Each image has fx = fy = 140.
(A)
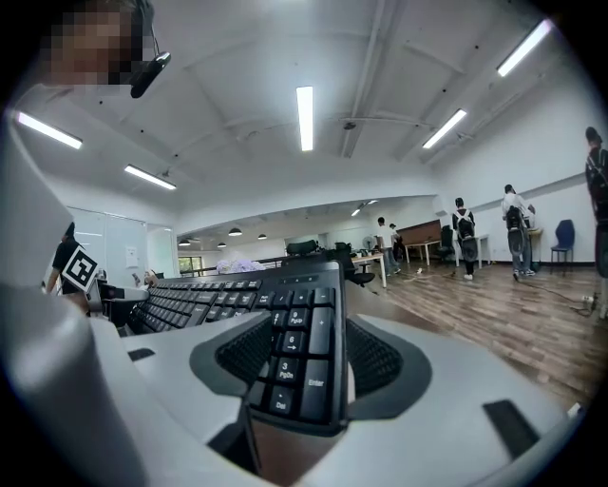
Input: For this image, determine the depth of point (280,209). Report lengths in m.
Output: 3.18 metres
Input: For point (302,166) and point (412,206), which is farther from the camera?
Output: point (412,206)
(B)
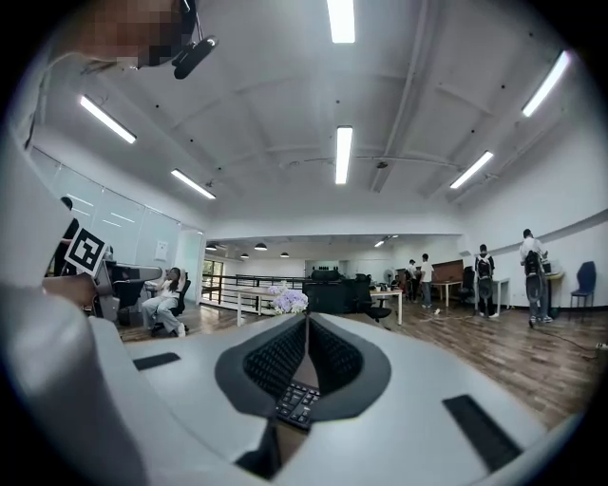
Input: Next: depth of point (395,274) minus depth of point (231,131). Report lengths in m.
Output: 2.25 metres
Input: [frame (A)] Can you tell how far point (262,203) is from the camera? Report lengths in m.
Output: 3.20 metres
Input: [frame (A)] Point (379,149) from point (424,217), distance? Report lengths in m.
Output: 2.57 metres
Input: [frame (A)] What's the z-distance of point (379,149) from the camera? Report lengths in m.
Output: 2.92 metres
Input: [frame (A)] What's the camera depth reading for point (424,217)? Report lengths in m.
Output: 3.72 metres
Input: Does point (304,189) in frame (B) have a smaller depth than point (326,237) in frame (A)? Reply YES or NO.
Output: YES
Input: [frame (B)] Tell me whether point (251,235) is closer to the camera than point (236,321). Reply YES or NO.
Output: NO
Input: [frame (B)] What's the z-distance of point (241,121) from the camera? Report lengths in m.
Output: 1.91 metres
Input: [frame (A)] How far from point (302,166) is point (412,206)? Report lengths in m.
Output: 3.91 metres
